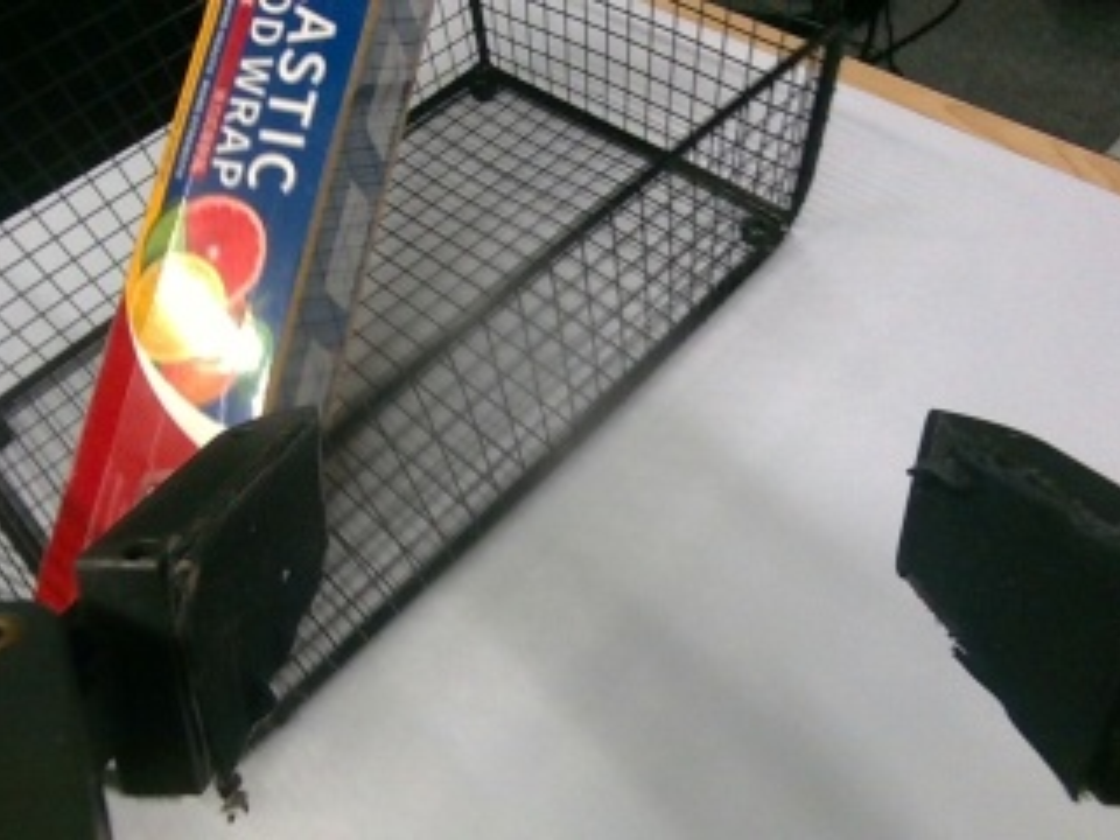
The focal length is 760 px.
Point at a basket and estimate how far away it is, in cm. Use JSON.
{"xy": [519, 278], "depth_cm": 20.8}
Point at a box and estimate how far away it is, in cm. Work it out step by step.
Position in the image: (225, 334)
Edges: (127, 271), (345, 334)
Apparent size = sqrt((345 - 127)**2 + (334 - 271)**2) = 227 px
Physical size ~ 6.3 cm
Depth = focal length * physical size / apparent size = 760 * 6.3 / 227 = 21.1 cm
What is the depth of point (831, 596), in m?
0.252
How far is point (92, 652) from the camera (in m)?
0.064
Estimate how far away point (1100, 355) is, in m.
0.290
